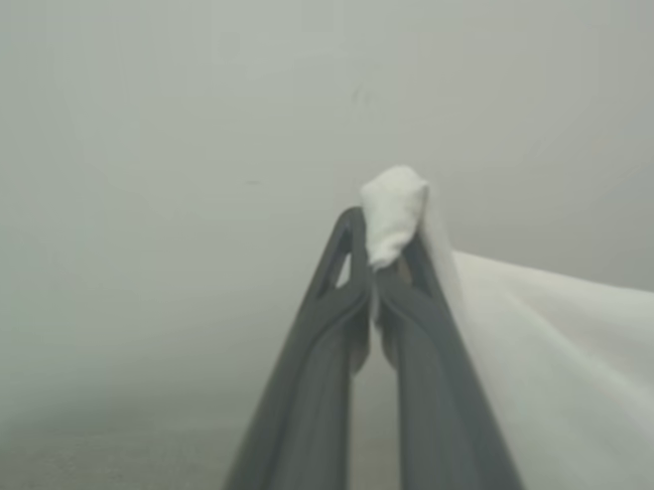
Q: Does the spot at pixel 18,222 appear deeper in the image than the spot at pixel 560,3? Return JSON.
A: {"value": true}
Q: Tell me how far it is between the spot at pixel 256,270 and the spot at pixel 89,116. Give it in centimetres. Return JSON.
A: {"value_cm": 23}
Q: Report the depth value at the spot at pixel 256,270. Give it in centimetres. Return JSON.
A: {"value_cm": 57}
